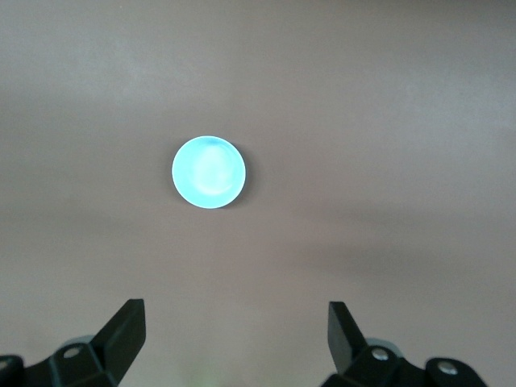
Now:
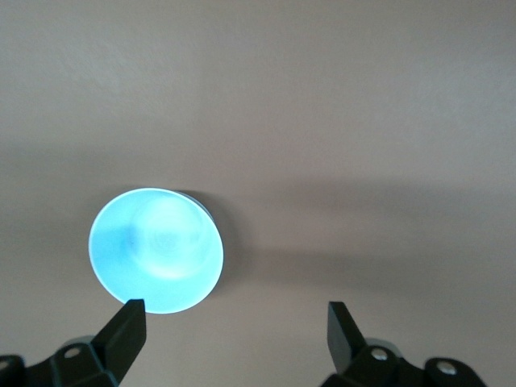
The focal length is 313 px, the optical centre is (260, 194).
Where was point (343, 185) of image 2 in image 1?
[312, 139]
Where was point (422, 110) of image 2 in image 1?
[355, 97]
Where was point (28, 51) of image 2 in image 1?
[139, 61]
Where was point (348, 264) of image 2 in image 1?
[315, 187]
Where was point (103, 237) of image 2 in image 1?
[178, 165]
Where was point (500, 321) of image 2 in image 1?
[405, 224]
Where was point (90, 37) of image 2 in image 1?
[174, 54]
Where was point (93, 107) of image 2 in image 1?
[173, 93]
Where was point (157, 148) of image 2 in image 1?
[207, 117]
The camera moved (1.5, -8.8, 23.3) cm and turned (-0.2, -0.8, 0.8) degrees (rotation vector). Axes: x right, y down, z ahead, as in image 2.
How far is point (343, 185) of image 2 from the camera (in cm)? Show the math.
Same point in image 1: (312, 139)
Lens distortion: small
Without the rotation = (312, 139) rotated by (0.2, 0.8, -0.8) degrees = (316, 137)
Parallax in y = 137 − 185 = -48 px
Pixels from centre = 137 − 194 = -57 px
Depth = (focal length × move down − pixels from centre × move ahead) / parallax = (313 × (-8.8) − (-57) × 23.3) / (-48) = (-2754.4 − (-1328.1)) / (-48) = -1426.3 / (-48) = 29.7 cm
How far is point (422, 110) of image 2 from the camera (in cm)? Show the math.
Same point in image 1: (355, 97)
Lens distortion: small
Without the rotation = (355, 97) rotated by (0.2, 0.8, -0.8) degrees = (359, 94)
Parallax in x = 359 − 422 = -63 px
Pixels from centre = 359 − 260 = 99 px
Depth = (focal length × move right − pixels from centre × move ahead) / parallax = (313 × 1.5 − 99 × 23.3) / (-63) = (469.5 − 2306.7) / (-63) = -1837.2 / (-63) = 29.2 cm
